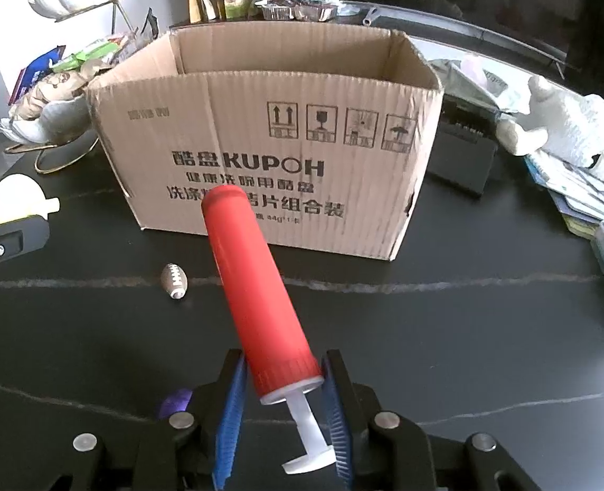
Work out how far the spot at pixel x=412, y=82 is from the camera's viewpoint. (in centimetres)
The spot at pixel x=412, y=82 is at a depth of 20.3 centimetres.
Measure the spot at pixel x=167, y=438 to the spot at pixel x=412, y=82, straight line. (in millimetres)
The direct distance between the spot at pixel x=167, y=438 and the spot at pixel x=412, y=82 works out to 242 millimetres.
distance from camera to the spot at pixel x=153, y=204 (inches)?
The depth of the spot at pixel x=153, y=204 is 10.0 inches.
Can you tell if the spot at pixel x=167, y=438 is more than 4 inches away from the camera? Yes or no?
no
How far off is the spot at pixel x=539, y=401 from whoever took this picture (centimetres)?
Looking through the camera, the spot at pixel x=539, y=401 is about 17.8 centimetres away.
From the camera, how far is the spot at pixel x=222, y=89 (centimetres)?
Relative to the camera, the spot at pixel x=222, y=89 sits at a depth of 16.5 centimetres.
